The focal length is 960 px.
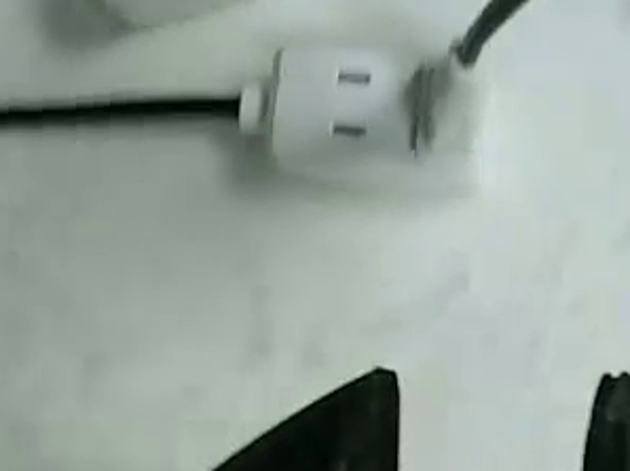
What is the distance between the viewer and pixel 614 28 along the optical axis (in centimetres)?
22.3

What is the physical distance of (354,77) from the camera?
214 mm

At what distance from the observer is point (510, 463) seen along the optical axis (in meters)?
0.21

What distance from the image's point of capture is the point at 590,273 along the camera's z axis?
21.7cm

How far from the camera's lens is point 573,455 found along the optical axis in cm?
21.3

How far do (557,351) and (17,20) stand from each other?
152 mm

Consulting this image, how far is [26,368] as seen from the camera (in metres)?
0.23

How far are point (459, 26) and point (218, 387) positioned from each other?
0.337ft

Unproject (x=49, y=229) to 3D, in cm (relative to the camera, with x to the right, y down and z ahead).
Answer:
(-6.2, -0.1, 23.8)

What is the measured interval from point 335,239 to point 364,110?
0.107ft

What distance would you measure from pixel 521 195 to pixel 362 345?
5.1cm

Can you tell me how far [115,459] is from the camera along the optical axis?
22.9 cm

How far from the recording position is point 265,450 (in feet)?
0.38

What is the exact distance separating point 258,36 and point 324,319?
70mm

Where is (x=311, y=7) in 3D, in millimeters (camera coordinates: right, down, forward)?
(0, -55, 234)

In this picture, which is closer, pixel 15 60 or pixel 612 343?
pixel 612 343

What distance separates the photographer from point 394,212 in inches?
8.89

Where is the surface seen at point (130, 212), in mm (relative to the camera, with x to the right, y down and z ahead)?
(-43, -5, 235)
